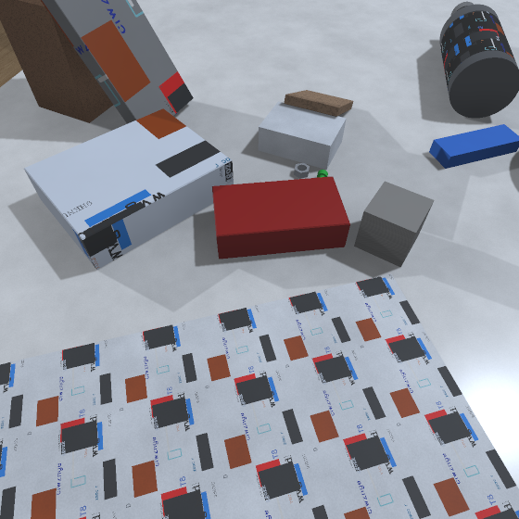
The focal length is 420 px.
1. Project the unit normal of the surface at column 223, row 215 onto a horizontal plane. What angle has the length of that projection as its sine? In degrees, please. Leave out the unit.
0
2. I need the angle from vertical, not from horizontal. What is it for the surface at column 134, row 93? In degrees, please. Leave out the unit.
31
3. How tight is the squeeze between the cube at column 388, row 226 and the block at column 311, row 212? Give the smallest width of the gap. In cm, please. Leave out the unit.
0.8
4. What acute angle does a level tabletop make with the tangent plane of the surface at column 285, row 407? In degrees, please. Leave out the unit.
0
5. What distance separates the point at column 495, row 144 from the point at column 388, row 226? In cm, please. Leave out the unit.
18.1
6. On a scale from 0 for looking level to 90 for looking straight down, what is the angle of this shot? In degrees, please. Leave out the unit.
51
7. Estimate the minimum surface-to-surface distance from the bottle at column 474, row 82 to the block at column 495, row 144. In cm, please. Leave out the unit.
2.8
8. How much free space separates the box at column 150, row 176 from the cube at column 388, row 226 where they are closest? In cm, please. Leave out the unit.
11.5
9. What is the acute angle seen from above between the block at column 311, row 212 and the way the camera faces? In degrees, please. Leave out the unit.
82
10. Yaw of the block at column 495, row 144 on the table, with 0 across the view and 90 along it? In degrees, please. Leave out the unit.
19
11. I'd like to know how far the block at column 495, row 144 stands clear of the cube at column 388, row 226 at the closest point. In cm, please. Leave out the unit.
9.5
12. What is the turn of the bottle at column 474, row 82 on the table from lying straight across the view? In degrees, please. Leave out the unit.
79
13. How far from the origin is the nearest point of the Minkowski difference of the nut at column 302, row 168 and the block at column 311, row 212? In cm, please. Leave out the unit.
3.1
